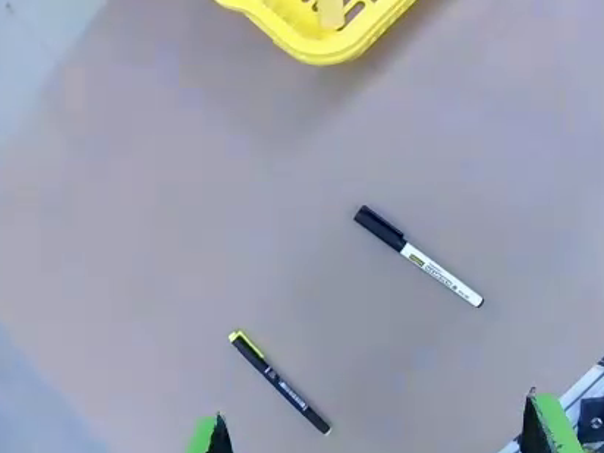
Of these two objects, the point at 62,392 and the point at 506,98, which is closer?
the point at 506,98

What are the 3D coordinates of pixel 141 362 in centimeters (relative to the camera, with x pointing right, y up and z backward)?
(-16.9, -13.8, -52.2)

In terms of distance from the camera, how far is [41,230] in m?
0.53

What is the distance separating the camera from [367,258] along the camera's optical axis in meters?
0.47

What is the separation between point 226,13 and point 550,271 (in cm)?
38.7

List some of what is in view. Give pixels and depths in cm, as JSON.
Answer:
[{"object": "white marker", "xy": [418, 258], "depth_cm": 46.2}, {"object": "slim black pen", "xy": [282, 383], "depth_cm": 49.4}]

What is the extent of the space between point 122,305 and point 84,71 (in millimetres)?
245

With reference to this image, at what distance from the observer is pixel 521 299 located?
1.485 ft

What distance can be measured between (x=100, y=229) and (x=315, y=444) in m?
0.31

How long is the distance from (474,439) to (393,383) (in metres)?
0.10

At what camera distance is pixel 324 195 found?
0.47 metres

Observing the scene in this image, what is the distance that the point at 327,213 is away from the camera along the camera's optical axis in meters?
0.48

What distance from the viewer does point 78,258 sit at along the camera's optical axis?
523 mm

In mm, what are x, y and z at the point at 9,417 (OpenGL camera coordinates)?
(-1075, -656, -1632)

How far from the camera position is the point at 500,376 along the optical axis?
461 mm

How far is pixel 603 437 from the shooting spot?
1.870 feet
